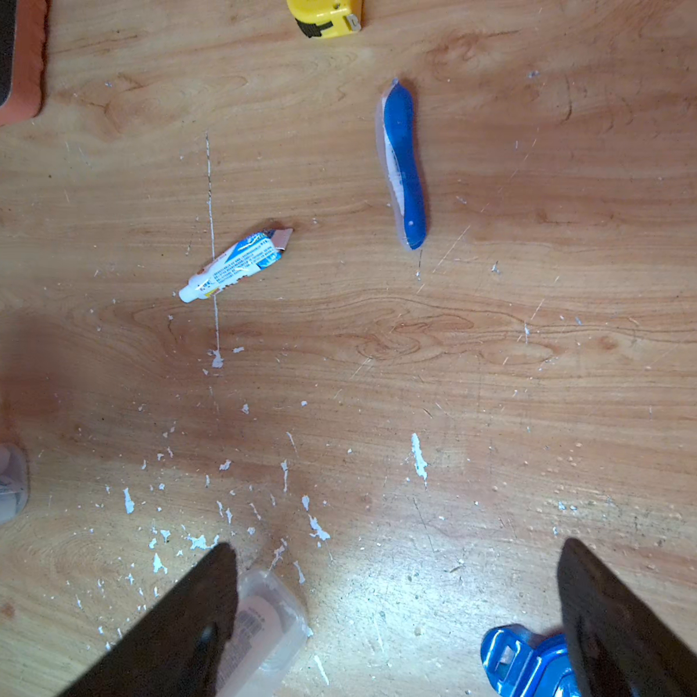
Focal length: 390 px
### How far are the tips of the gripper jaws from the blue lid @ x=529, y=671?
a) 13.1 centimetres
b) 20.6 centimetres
b) 20.6 centimetres

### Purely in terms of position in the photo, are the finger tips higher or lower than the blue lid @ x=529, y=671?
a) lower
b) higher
b) higher

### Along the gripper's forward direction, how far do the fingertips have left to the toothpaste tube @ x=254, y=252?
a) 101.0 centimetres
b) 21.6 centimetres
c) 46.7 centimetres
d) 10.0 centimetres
b) 21.6 centimetres

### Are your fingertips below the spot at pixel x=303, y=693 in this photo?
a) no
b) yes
a) no

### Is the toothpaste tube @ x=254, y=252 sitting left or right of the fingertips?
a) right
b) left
b) left

